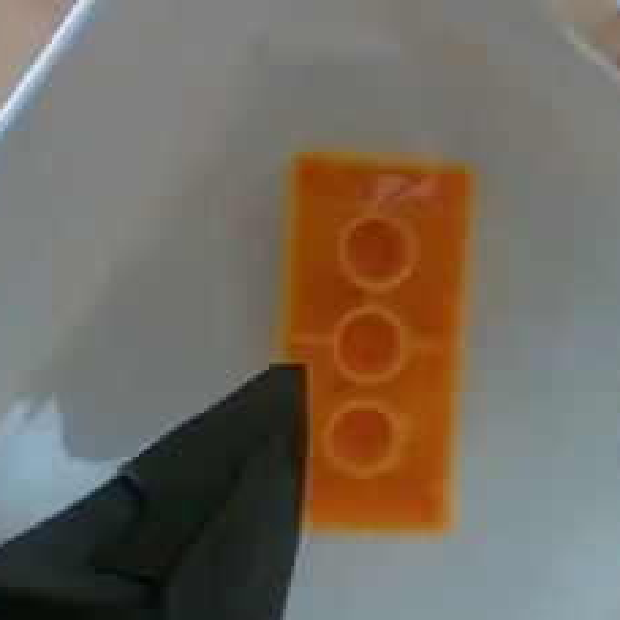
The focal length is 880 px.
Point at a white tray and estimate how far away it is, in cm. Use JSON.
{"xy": [311, 14], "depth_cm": 17.4}
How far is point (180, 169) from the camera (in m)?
0.173
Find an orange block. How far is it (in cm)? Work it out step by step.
Pixel: (379, 235)
Edges: (358, 527), (384, 158)
Size in the image = sqrt((384 - 358)^2 + (527 - 158)^2) = 370 px
Physical size: about 6.3 cm
Distance = focal length * physical size / size in the image = 880 * 6.3 / 370 = 15.0 cm
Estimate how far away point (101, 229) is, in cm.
17.2
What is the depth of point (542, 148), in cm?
18.1
